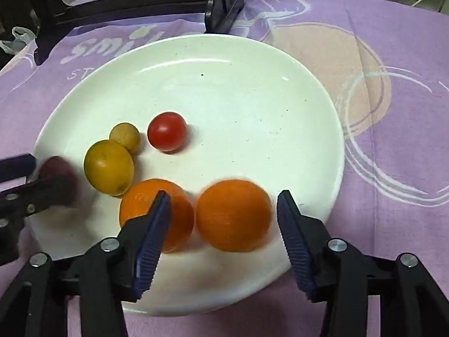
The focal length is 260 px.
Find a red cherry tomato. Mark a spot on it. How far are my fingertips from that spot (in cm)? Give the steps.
Where the fingertips would meet: at (227, 202), depth ≈ 12.9 cm
Red cherry tomato: at (167, 131), depth ≈ 18.4 cm
Forward = object depth − fingertip depth = 18.4 − 12.9 = 5.5 cm
Right of the fingertips ≈ -4.3 cm
Down from the fingertips ≈ -3.7 cm
Total distance = √(forward² + right² + down²) = √(5.5² + (-4.3)² + (-3.7)²) = 7.9 cm
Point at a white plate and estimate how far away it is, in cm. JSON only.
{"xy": [244, 81], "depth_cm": 23.2}
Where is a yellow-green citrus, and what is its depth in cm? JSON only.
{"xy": [108, 166], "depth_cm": 15.9}
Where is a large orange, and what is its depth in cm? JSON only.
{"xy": [233, 215], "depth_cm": 12.7}
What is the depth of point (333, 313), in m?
0.049
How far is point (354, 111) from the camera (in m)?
0.198
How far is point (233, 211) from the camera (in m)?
0.127
